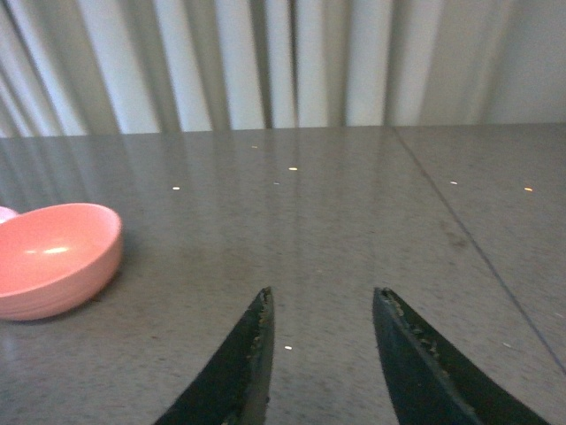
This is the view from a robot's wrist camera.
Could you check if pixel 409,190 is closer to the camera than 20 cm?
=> No.
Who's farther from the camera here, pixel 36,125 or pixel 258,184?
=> pixel 36,125
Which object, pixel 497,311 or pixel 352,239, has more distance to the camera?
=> pixel 352,239
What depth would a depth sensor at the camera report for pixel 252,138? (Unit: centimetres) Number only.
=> 64.8
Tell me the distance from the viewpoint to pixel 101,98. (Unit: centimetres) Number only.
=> 68.9
